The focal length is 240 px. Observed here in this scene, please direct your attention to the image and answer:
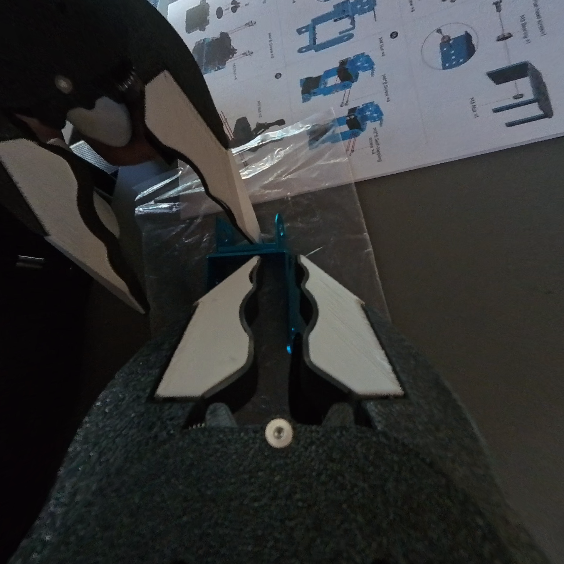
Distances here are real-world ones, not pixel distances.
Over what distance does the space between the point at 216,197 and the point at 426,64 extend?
170 mm

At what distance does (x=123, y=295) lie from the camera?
141 mm

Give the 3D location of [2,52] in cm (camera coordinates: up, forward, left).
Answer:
(8.7, 9.0, 10.6)

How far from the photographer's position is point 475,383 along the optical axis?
13.5cm

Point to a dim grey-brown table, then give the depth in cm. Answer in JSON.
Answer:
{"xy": [457, 275], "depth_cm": 14.3}

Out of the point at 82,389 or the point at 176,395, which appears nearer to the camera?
the point at 176,395

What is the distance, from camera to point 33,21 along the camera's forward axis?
89mm

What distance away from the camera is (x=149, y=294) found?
0.20 meters

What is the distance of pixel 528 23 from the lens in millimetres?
148

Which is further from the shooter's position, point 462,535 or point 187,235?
point 187,235

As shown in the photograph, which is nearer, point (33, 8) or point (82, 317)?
point (33, 8)

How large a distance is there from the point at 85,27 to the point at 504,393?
26.1 centimetres

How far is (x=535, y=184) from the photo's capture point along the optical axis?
0.14 m

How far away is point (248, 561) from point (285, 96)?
0.24 m

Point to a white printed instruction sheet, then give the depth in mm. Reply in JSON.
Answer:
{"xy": [397, 91], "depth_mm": 164}

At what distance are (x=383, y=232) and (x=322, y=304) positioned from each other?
9.0 cm

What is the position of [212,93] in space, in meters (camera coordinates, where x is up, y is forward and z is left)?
(0.160, 0.201, 0.059)

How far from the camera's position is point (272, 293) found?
169 mm

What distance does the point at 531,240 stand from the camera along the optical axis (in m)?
0.14
